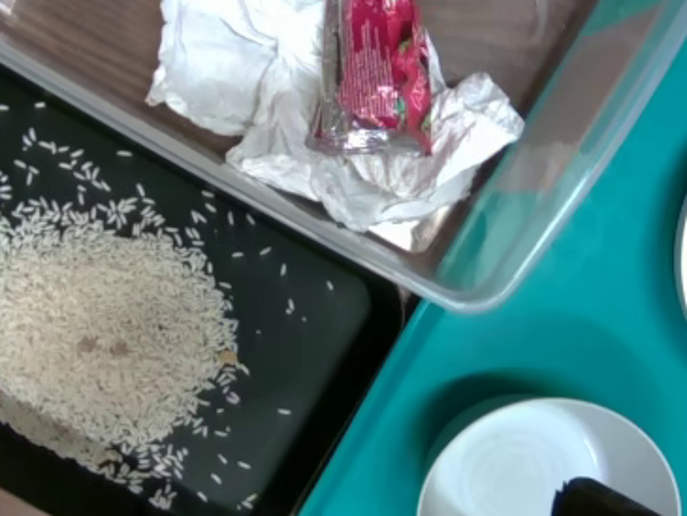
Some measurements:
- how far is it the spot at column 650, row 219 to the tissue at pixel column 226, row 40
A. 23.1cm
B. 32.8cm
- A. 23.1cm
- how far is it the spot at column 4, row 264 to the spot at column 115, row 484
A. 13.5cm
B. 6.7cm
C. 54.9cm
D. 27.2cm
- A. 13.5cm
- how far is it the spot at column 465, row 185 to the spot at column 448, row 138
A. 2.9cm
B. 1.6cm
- A. 2.9cm
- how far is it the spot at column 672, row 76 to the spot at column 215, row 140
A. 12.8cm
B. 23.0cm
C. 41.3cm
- B. 23.0cm
